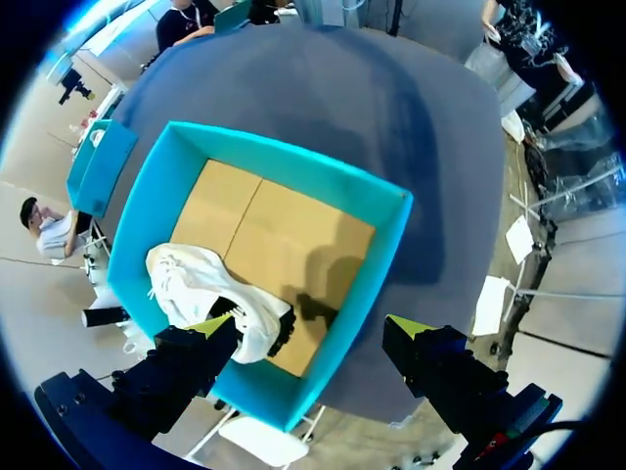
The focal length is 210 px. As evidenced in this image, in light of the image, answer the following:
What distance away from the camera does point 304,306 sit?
0.310m

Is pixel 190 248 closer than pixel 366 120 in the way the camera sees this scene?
Yes

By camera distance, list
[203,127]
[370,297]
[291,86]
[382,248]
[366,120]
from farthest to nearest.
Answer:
[291,86], [366,120], [203,127], [382,248], [370,297]

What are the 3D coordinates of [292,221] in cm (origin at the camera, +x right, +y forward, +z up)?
(-2.9, 33.1, 2.9)

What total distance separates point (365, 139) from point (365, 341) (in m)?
0.349

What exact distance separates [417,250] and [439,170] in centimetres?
16.0

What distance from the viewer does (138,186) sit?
0.237m

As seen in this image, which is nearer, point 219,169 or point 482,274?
point 482,274

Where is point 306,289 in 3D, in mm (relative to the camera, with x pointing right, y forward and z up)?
(-7, 314, -77)

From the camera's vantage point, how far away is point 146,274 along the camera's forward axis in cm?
31.4

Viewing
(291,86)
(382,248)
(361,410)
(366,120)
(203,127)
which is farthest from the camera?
(291,86)

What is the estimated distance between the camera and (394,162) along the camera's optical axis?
327 mm

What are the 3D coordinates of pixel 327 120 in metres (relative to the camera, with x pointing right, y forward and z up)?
(0.031, 0.355, 0.231)

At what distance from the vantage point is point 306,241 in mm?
324

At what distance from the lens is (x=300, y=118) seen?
0.363m

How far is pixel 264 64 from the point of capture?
0.411 metres

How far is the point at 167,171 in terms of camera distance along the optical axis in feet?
0.940

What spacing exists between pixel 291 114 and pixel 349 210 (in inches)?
9.63

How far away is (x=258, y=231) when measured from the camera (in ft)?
1.103

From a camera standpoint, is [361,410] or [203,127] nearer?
[203,127]

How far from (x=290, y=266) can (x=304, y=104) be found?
330 millimetres

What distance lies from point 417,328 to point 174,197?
418mm

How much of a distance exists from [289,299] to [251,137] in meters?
0.237
